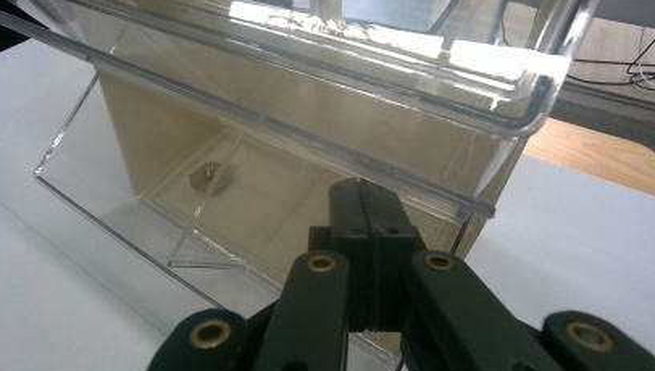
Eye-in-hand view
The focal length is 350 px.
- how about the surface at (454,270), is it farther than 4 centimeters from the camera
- yes
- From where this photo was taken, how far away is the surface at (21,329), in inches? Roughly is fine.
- The depth is 10 inches.
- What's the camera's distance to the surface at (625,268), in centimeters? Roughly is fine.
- The camera is 26 centimeters from the surface at (625,268).
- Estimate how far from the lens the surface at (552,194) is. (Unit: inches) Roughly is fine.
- Looks like 12 inches.
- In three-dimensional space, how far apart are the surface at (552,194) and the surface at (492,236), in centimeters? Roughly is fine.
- Estimated: 8 centimeters.
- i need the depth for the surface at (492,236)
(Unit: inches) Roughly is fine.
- It's roughly 11 inches from the lens.
